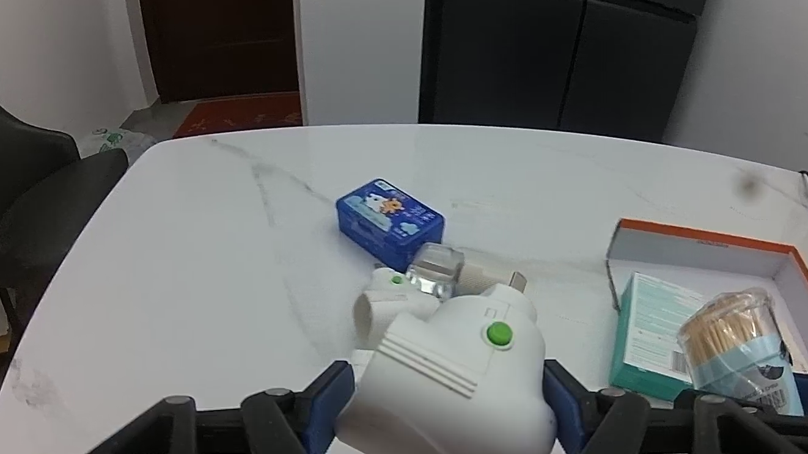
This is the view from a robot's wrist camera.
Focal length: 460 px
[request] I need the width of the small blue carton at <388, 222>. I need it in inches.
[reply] About 2.5 in.
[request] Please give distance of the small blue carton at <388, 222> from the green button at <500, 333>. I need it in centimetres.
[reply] Around 27.1 cm.
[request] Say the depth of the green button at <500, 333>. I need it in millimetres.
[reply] Roughly 125 mm.
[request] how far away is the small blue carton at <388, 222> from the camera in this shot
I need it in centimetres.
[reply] I'd estimate 38.2 cm.
